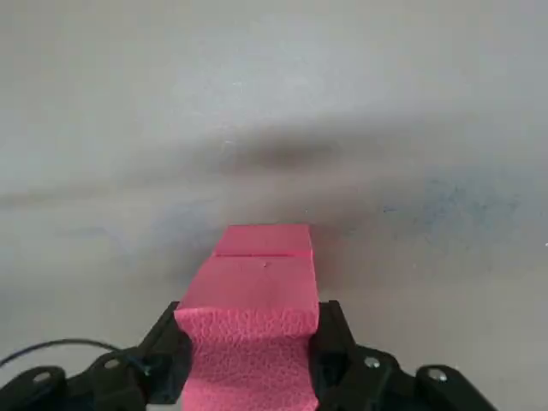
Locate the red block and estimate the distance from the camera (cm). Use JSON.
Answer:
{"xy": [256, 300], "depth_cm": 13.1}

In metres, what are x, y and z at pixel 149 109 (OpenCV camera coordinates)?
(-0.093, -0.073, 0.240)

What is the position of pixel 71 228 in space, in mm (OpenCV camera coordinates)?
(-164, 15, 262)

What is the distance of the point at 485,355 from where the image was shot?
282mm

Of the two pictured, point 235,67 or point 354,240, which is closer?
point 235,67

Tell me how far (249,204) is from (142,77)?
0.391 ft

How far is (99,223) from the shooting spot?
0.261 meters

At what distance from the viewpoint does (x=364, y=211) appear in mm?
255

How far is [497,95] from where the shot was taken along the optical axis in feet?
0.766

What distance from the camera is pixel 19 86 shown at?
238mm

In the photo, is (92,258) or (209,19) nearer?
(209,19)

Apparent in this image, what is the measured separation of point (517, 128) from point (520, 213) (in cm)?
6.5

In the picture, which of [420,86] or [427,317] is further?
[427,317]

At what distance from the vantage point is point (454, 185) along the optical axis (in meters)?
0.249

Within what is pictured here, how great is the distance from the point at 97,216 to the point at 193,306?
175 millimetres

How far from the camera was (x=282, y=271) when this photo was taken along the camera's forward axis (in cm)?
15.7

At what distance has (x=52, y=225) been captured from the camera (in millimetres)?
262

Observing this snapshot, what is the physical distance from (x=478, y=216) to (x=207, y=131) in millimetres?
216
